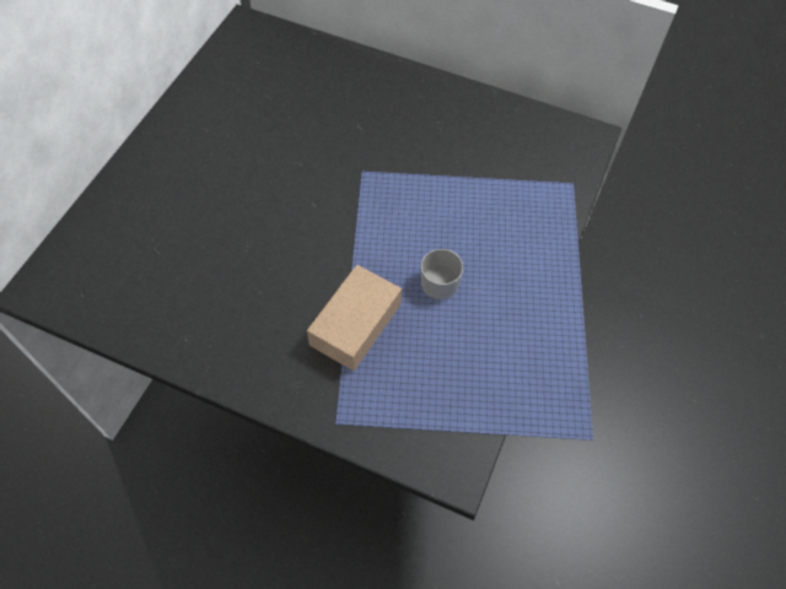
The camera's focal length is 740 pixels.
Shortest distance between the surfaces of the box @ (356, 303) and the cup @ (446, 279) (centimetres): 4.0
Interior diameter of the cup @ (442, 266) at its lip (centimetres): 6.1
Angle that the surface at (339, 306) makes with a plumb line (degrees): 90
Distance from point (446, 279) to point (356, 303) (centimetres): 16.0
